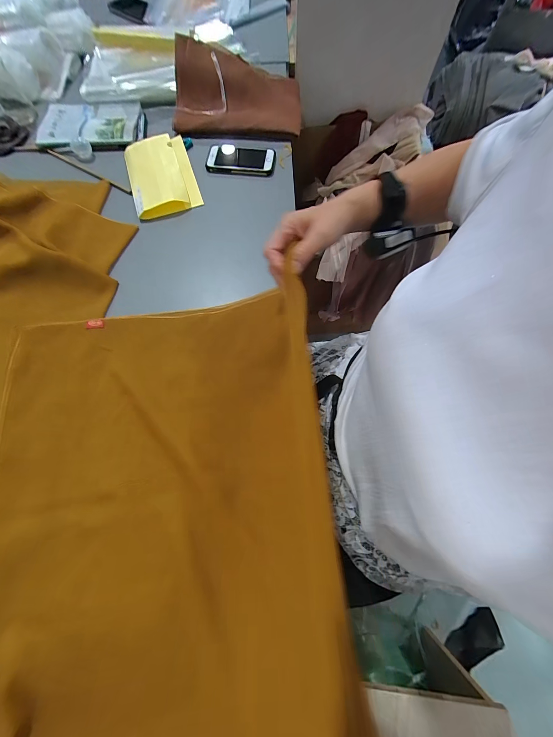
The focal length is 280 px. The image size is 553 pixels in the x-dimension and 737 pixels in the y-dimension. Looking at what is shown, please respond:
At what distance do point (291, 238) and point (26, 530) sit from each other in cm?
49.9

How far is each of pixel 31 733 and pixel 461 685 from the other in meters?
0.905

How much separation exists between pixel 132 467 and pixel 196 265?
1.533ft

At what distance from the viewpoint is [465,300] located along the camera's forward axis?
19.8 centimetres

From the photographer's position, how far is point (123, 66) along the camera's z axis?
0.656 meters

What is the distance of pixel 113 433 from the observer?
15.72 inches

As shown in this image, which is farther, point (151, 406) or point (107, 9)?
point (107, 9)

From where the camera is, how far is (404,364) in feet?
0.748

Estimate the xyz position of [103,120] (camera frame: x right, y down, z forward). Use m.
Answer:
(-0.369, -0.530, 0.590)

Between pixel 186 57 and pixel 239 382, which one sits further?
pixel 186 57

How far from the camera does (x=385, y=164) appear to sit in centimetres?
79.0

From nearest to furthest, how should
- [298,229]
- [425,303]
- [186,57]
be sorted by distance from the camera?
[425,303] → [298,229] → [186,57]

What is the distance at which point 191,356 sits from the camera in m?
0.437

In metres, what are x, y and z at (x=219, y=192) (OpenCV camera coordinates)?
(-0.116, -0.358, 0.561)

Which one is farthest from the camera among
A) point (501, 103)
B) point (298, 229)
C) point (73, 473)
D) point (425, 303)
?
point (501, 103)

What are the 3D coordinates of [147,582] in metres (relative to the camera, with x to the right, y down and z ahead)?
(-0.158, 0.264, 0.341)

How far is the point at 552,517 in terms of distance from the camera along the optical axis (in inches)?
5.97

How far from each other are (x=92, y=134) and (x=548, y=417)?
2.744 feet

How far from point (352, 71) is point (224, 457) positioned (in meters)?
0.832

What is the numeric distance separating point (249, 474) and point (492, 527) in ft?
0.906

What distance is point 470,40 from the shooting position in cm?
144.4

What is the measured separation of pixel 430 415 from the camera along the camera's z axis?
208mm

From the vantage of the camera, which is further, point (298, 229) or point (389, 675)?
point (389, 675)
